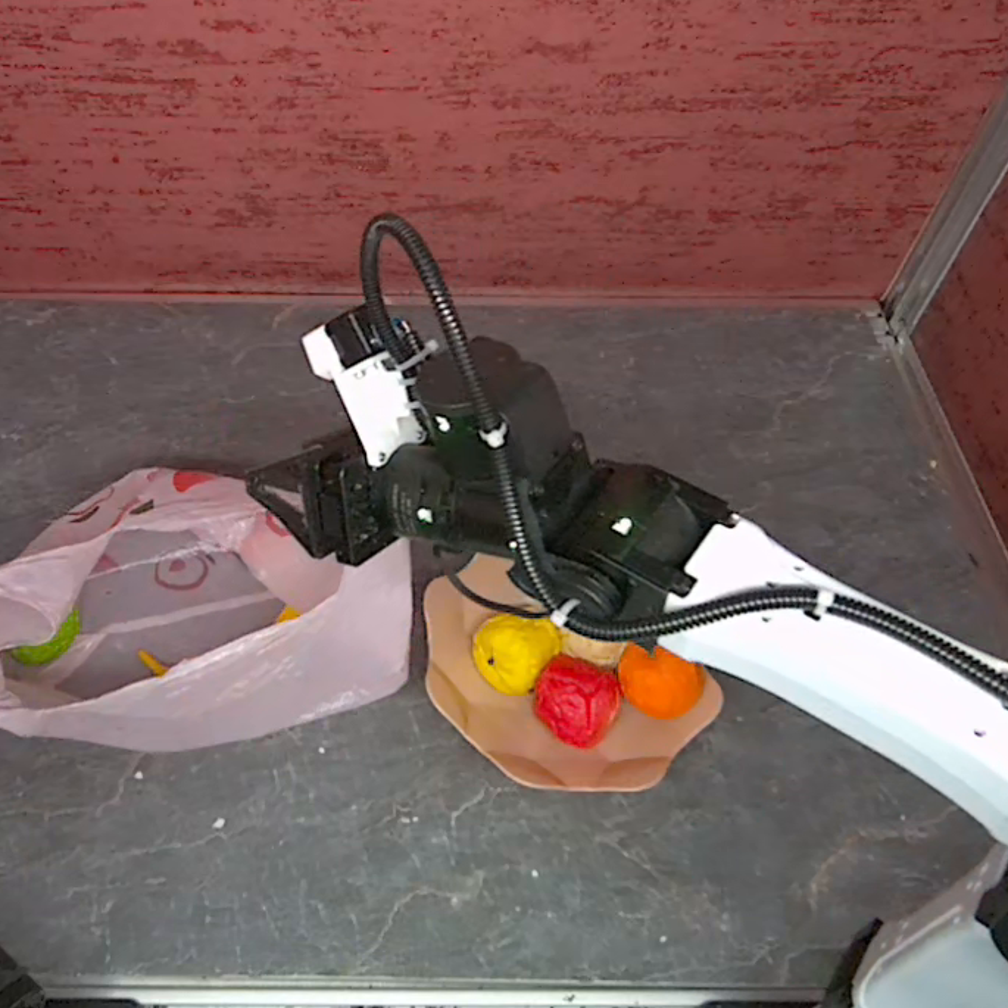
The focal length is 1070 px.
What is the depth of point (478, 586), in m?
0.969
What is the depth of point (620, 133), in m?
1.090
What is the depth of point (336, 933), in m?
0.813
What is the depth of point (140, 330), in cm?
121.6
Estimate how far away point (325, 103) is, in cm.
105.6
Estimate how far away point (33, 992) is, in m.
0.672
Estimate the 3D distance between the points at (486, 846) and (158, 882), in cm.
26.1
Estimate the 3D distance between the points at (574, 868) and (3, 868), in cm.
45.2
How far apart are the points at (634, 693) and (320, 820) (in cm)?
27.7
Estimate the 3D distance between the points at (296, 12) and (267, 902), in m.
0.763
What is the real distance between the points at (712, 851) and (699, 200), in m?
0.661
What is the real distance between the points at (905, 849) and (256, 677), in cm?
54.9
